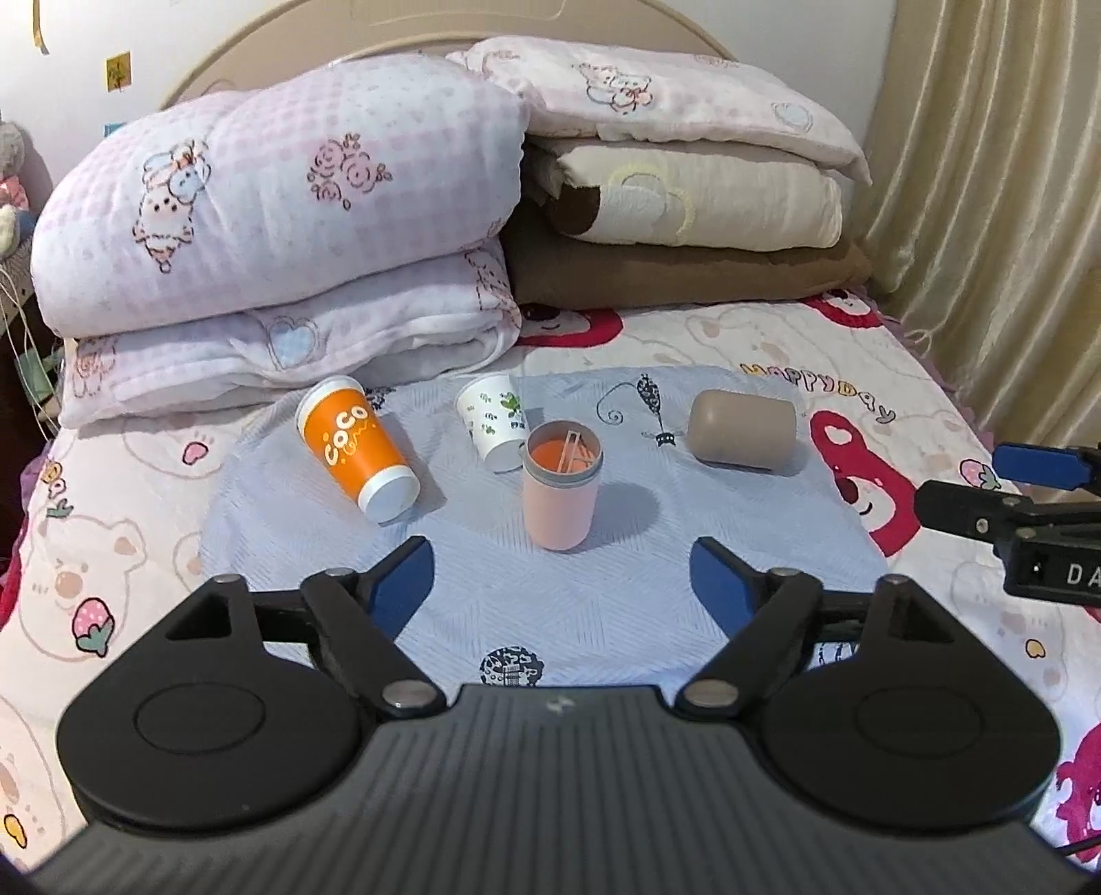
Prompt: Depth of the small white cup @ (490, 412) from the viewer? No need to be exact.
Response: about 49 cm

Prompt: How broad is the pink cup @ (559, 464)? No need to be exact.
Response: about 6 cm

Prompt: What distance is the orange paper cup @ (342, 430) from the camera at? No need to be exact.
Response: about 44 cm

